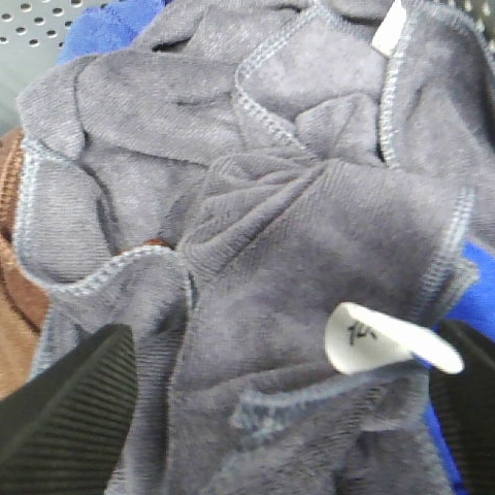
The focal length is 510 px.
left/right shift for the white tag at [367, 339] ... 2 cm right
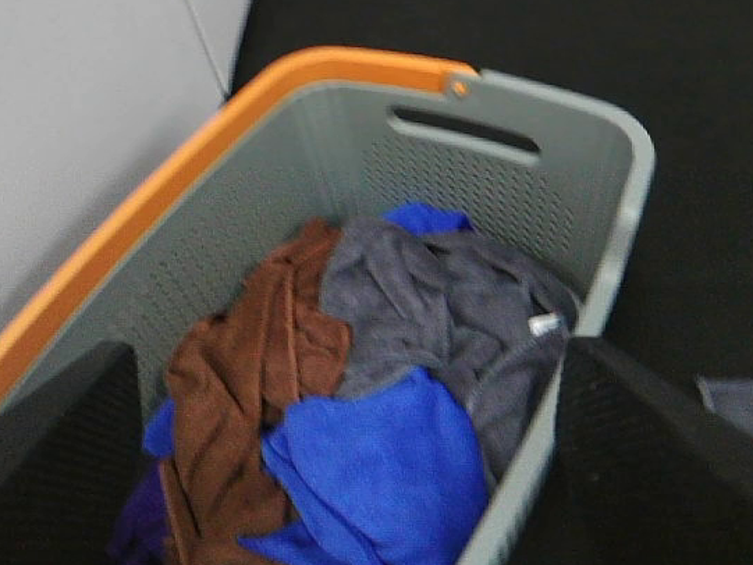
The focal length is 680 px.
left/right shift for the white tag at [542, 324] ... 13 cm right
